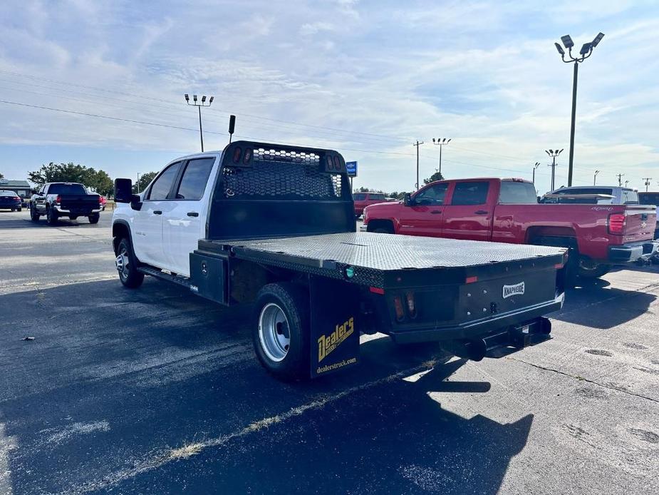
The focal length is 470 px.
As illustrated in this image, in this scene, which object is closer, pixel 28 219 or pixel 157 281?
pixel 157 281

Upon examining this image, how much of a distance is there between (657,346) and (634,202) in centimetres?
954

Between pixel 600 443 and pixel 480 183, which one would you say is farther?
pixel 480 183

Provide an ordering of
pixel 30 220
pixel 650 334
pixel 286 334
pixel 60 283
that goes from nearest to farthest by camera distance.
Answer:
pixel 286 334 < pixel 650 334 < pixel 60 283 < pixel 30 220

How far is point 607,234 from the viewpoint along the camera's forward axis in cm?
724

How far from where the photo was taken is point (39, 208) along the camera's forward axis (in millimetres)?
23812

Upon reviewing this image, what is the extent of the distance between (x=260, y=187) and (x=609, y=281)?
23.8ft

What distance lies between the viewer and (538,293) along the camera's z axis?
3.94m

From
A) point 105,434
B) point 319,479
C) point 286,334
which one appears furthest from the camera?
point 286,334

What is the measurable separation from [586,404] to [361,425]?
5.92 ft

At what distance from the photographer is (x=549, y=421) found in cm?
337

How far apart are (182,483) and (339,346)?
1.45m

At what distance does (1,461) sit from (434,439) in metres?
2.65

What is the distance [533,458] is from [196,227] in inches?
158

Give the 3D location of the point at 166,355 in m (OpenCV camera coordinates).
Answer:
(-1.61, 1.07, 4.68)

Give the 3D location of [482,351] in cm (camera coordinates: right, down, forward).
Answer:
(108, 73, 335)

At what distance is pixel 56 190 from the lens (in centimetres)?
2300

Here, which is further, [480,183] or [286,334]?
[480,183]

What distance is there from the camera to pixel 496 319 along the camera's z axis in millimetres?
3455

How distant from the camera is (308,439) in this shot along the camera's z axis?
3.09 metres

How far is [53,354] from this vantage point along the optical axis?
15.3 feet

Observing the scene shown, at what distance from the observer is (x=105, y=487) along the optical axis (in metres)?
2.56

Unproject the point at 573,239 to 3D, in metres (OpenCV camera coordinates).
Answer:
(3.95, -0.13, 7.66)
